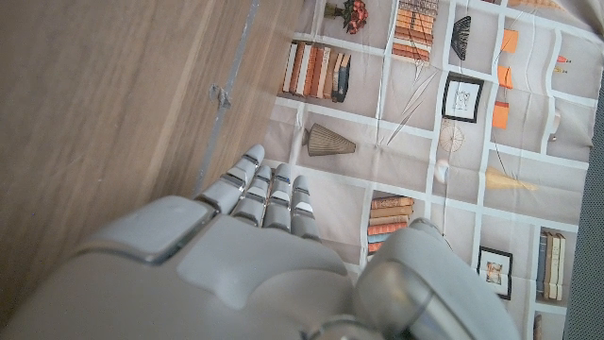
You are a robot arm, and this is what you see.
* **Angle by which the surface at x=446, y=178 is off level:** 89 degrees
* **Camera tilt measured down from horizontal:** 0 degrees
